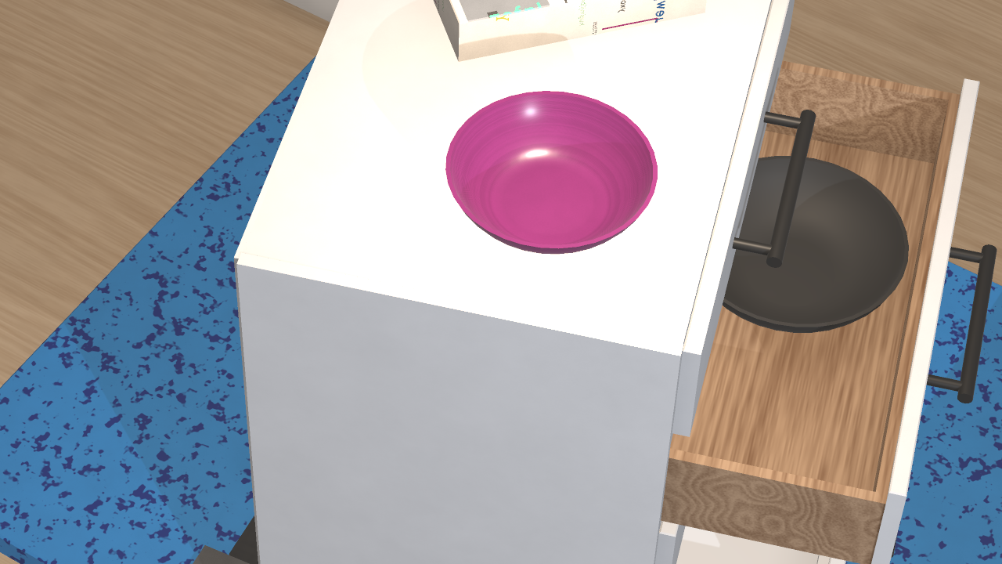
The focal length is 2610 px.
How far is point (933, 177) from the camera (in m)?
1.954
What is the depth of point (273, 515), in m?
1.899
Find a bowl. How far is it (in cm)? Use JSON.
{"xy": [551, 171], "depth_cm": 173.9}
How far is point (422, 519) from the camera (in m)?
1.857
